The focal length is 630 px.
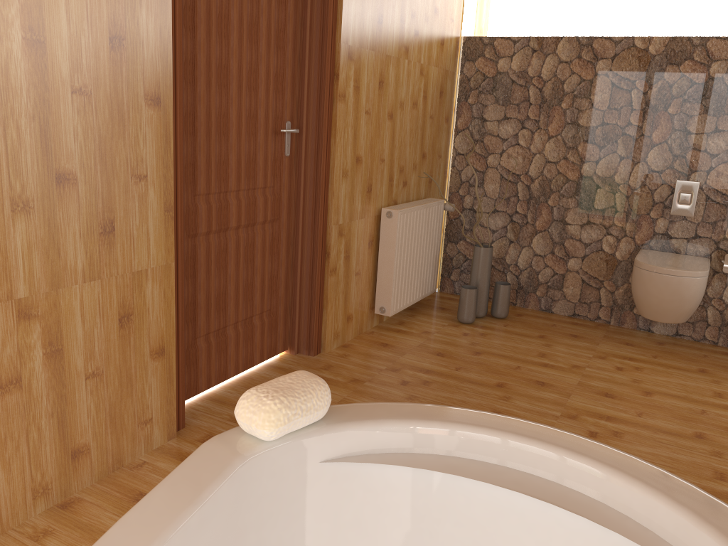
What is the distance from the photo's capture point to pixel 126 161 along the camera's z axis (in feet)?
6.22

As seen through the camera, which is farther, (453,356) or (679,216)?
(679,216)

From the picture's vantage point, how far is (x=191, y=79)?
90.3 inches

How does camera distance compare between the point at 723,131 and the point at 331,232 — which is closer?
the point at 331,232

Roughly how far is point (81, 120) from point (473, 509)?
4.71 feet

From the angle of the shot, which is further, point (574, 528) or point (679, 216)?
point (679, 216)

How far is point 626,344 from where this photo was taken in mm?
3622

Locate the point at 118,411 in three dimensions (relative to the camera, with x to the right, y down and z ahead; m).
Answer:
(-0.79, 0.45, 2.04)

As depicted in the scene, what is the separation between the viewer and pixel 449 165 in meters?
4.25

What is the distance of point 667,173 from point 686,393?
1.33m

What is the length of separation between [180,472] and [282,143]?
2.12 meters

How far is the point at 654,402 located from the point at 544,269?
1359 mm

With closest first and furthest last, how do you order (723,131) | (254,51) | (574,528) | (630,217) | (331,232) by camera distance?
(574,528), (254,51), (331,232), (723,131), (630,217)

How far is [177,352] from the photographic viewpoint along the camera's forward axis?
89.4 inches

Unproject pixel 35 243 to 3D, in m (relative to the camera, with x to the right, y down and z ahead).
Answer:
(-0.87, -0.08, 1.68)

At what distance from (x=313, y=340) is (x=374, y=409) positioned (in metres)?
2.06

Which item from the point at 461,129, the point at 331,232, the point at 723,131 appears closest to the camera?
the point at 331,232

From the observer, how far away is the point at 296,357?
10.2 feet

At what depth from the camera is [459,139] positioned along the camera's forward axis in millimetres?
4185

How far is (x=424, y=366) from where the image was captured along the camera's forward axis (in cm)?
311

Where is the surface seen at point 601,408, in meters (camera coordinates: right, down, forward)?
(1.04, 0.59, 2.77)

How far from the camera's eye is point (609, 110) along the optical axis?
372 centimetres

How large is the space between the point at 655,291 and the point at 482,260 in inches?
38.5
